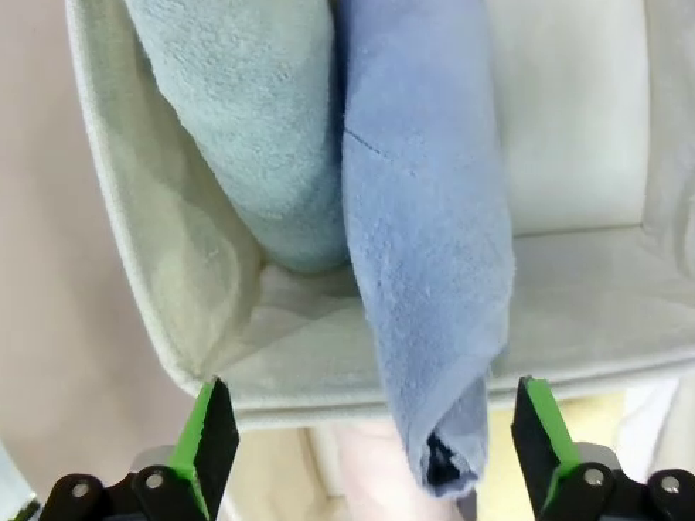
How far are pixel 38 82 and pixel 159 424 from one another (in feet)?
0.96

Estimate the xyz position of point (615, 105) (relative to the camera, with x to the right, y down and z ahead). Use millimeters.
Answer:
(162, -94, 273)

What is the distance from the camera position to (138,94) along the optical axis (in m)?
0.19

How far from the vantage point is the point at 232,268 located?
0.897 feet

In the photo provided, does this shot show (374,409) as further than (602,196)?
No

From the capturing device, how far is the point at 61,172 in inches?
12.81

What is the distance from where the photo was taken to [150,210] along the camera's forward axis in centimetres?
19.9

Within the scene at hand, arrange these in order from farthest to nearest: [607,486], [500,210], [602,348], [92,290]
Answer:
[92,290]
[602,348]
[500,210]
[607,486]

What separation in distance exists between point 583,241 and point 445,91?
0.17 meters

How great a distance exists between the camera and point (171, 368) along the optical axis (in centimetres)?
21.0

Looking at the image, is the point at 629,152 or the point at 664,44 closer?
the point at 664,44

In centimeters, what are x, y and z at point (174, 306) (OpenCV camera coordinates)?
(-7.4, 2.0, 21.2)

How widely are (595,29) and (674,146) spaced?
83mm

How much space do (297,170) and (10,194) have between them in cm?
26.9

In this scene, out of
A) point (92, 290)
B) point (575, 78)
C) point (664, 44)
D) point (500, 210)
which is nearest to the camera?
point (500, 210)

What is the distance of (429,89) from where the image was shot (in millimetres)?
180

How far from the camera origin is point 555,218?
1.005ft

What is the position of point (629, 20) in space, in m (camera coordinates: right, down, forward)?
(0.166, -0.142, 0.250)

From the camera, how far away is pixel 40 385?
0.41 metres

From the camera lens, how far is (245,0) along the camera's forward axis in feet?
0.44

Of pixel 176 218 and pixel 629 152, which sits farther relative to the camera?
pixel 629 152

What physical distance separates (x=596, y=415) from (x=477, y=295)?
0.10 metres

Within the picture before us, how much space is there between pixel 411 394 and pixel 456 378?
0.048 feet
